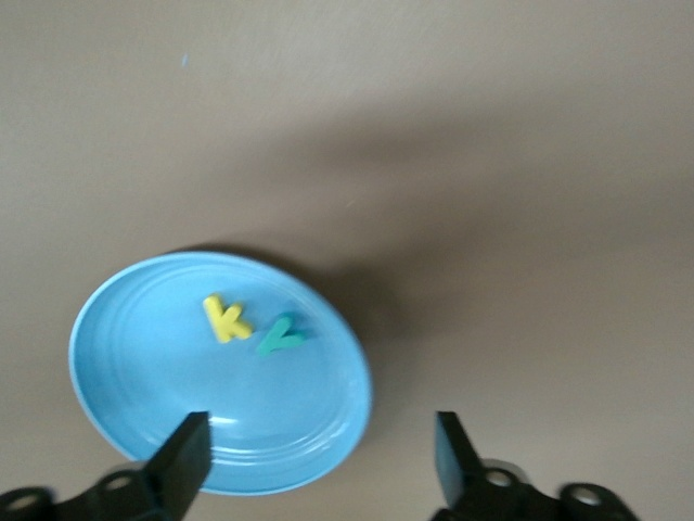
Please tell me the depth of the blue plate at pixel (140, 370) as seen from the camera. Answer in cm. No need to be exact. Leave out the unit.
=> 29
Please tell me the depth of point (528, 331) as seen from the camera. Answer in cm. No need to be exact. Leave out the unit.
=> 28
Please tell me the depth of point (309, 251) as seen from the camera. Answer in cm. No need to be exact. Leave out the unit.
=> 26
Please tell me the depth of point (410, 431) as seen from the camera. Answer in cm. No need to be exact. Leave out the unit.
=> 31
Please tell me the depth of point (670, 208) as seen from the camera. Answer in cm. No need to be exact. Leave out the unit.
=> 24
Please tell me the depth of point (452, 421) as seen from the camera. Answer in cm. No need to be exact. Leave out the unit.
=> 14
